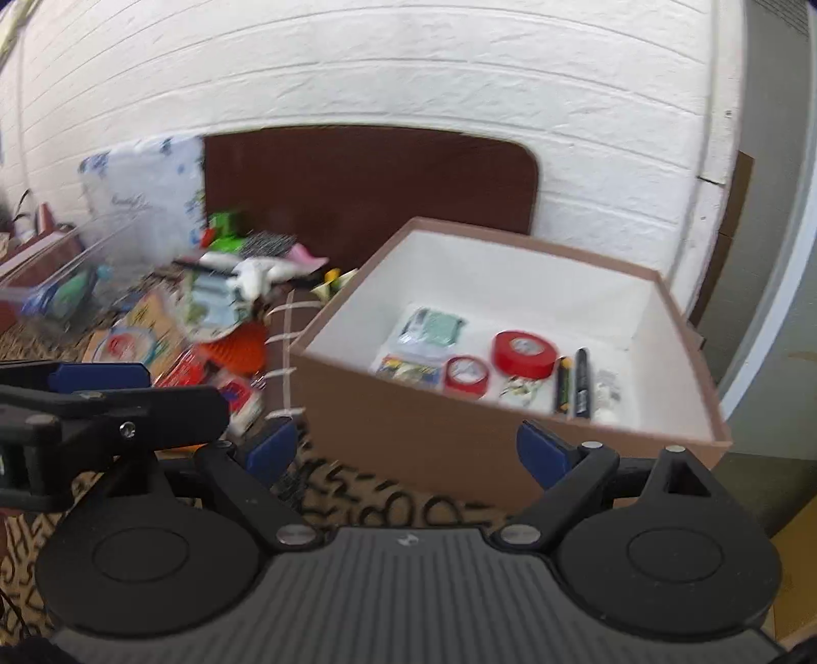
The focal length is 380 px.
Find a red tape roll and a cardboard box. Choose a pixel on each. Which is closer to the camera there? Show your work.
Red tape roll: at (520, 353), depth ≈ 39.3 cm
Cardboard box: at (443, 443), depth ≈ 24.0 cm
Comparison: 24.0 < 39.3
Answer: cardboard box
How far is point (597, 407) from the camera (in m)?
0.34
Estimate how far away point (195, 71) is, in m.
0.44
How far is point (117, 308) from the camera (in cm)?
47.7
